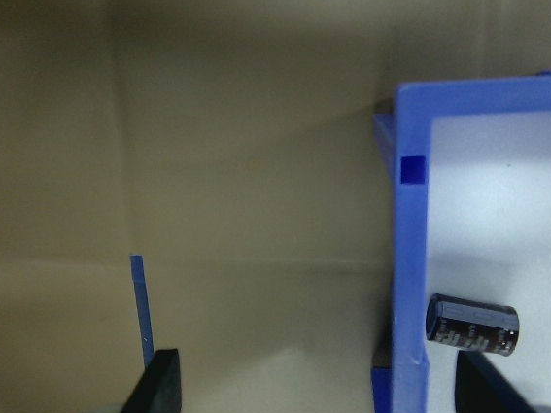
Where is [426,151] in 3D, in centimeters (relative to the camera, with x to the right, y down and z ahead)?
(5.3, -1.9, 15.9)

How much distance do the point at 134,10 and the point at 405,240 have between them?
23.3 centimetres

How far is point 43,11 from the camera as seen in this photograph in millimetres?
303

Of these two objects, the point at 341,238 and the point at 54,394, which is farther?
the point at 54,394

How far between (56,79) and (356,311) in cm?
26.8

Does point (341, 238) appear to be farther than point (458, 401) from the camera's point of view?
Yes

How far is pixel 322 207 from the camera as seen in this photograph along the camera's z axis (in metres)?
0.309

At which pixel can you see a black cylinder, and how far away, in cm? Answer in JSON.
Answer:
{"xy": [472, 328], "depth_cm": 26.9}

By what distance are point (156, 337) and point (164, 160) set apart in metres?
0.145

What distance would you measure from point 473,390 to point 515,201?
191mm

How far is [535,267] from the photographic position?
0.946ft

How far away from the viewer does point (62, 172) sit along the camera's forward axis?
0.333m

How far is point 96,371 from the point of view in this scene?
37.9cm

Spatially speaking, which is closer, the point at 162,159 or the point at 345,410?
the point at 162,159

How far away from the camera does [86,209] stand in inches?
13.31

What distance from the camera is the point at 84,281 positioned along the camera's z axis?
14.01 inches

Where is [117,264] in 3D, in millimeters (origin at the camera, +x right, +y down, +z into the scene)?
(-123, 45, 347)

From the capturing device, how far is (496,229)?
0.941ft
